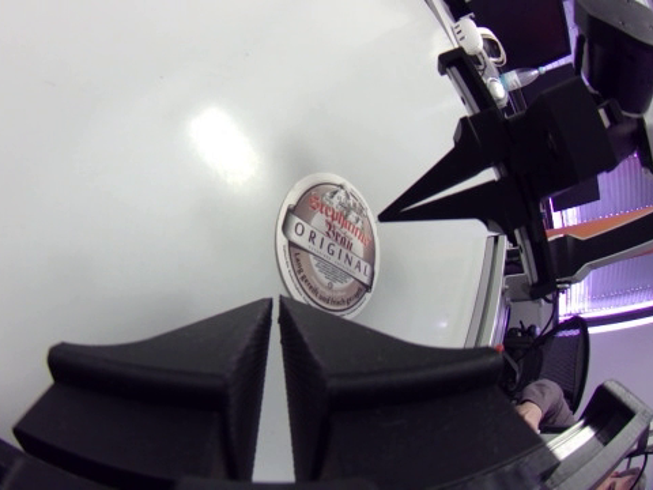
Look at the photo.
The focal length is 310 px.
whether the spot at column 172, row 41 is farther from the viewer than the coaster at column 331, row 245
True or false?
False
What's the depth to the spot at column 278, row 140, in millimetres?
183 millimetres
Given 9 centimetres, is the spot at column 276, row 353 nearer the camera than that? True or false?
False
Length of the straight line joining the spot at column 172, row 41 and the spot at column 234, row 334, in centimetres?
16.4 centimetres
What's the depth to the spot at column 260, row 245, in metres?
0.165 metres
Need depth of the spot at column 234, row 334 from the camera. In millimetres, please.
78 millimetres
